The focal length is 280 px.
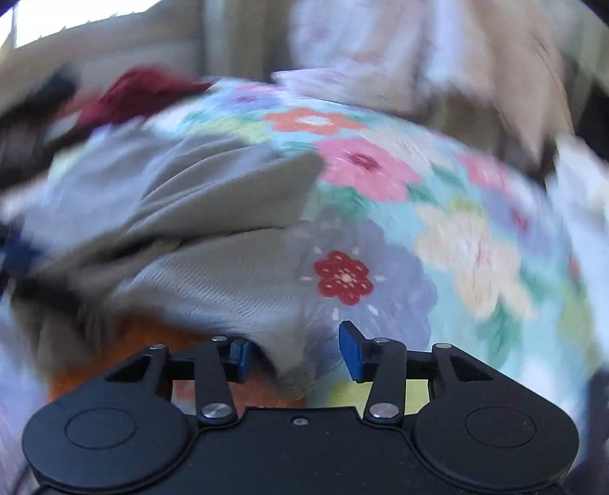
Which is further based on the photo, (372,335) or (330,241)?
(330,241)

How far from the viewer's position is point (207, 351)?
86mm

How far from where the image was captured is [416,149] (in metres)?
0.45

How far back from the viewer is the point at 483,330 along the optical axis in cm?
20.0

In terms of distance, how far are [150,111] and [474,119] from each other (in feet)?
2.74

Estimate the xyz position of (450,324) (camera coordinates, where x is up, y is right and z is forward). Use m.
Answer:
(-0.048, 0.122, 0.202)

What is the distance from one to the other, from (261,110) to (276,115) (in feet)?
0.14

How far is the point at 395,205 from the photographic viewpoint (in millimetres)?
306

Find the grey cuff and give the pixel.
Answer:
[289,365]

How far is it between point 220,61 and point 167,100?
0.58 metres

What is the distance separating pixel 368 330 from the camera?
192 mm

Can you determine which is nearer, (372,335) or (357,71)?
(372,335)

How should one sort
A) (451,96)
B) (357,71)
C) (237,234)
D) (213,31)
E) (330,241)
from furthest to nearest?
(213,31) → (357,71) → (451,96) → (330,241) → (237,234)

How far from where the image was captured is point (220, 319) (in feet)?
0.41

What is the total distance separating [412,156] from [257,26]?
41.58 inches

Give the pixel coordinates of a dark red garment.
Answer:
[140,91]

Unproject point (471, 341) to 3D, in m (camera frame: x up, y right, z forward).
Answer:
(-0.061, 0.138, 0.192)

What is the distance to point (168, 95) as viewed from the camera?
1.657ft

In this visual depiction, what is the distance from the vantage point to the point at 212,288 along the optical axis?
134 mm
